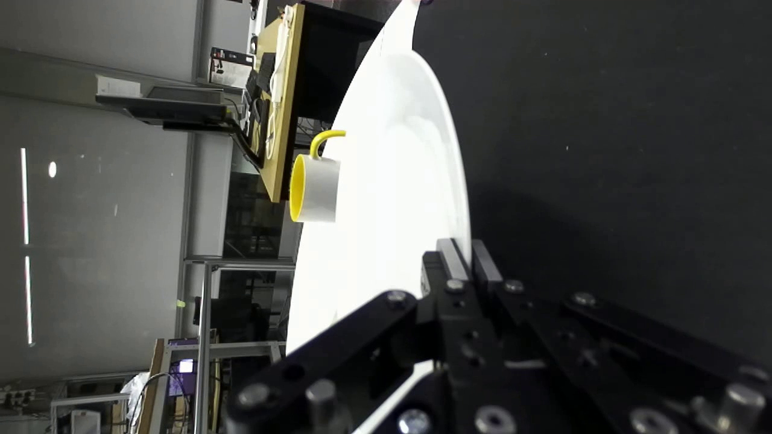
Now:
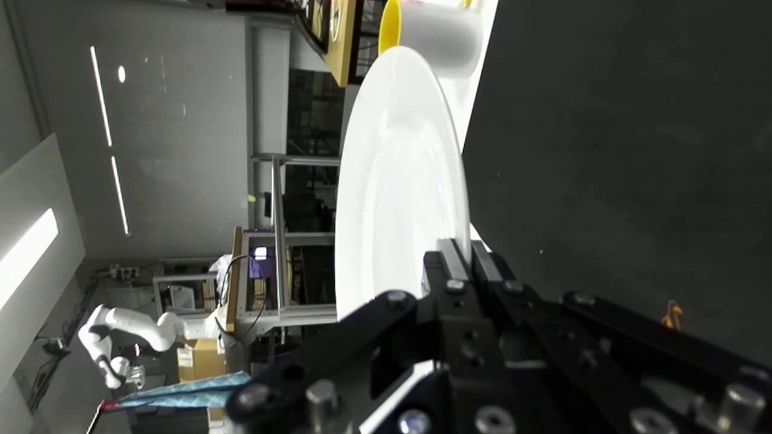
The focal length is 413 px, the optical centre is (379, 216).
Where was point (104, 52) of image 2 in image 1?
[36, 147]
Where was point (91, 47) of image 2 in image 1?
[23, 148]
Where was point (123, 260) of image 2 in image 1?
[17, 380]
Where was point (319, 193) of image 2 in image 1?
[257, 293]
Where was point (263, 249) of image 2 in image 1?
[188, 362]
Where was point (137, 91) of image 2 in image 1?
[68, 186]
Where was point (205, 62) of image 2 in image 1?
[147, 164]
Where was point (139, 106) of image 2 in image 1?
[67, 204]
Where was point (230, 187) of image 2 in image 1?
[161, 287]
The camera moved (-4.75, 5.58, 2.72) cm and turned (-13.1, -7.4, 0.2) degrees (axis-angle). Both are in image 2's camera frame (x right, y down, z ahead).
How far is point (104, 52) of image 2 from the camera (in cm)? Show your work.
In image 1: (36, 147)
Lens distortion: small
Corrected for the turn = (36, 147) rotated by (13.1, 7.4, -0.2) degrees = (100, 57)
Shift in y = 57 - 52 = 5 px, too small to triangulate
Estimated depth ≈ 340.6 cm
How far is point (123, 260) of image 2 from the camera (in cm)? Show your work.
In image 1: (17, 380)
Lens distortion: small
Corrected for the turn = (17, 380) rotated by (13.1, 7.4, -0.2) degrees = (119, 269)
Shift in y = 269 - 260 = 9 px, too small to triangulate
Estimated depth ≈ 419.0 cm
